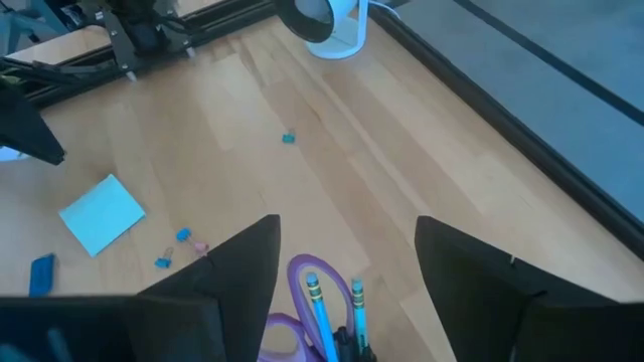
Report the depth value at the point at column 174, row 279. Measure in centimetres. From the lens, the point at column 174, row 279 is about 6.6 centimetres away.
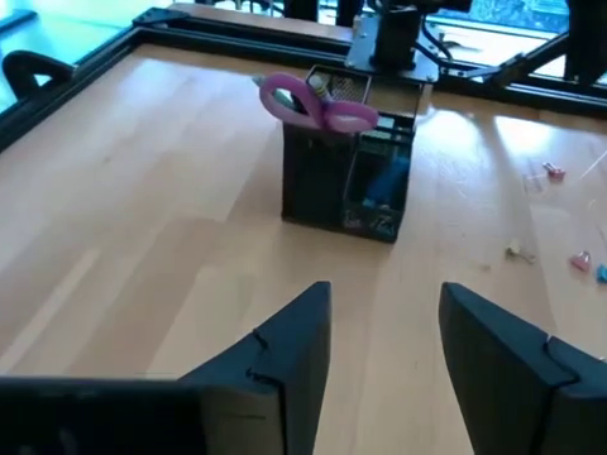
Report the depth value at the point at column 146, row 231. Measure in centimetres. From the lens, the point at column 146, row 231 is about 35.9 centimetres away.
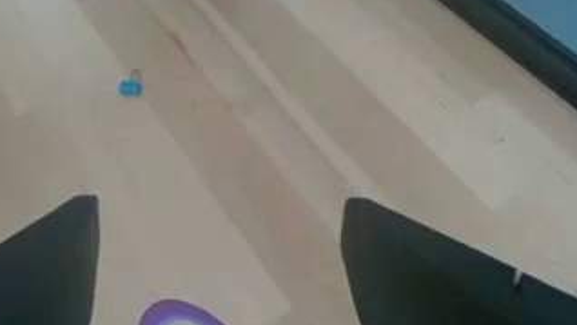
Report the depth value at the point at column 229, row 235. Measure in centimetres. From the lens, the point at column 229, row 235 is about 39.3 centimetres away.
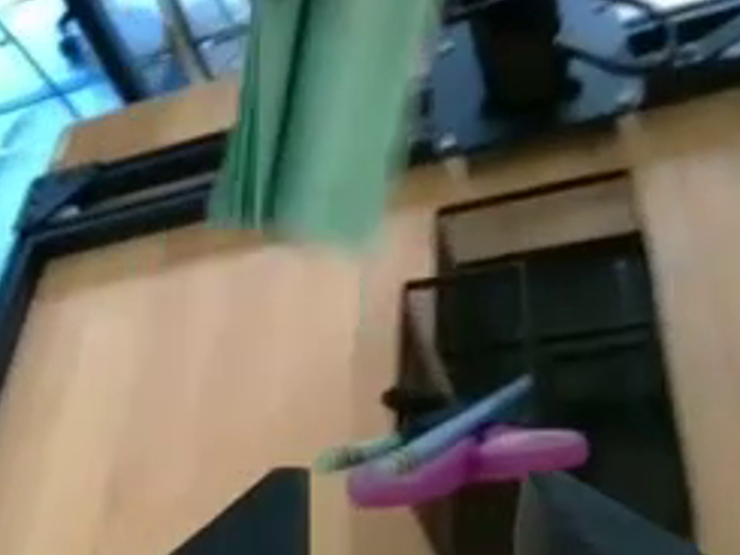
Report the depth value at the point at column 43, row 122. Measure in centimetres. From the lens, the point at column 43, row 122 is about 271.1 centimetres away.
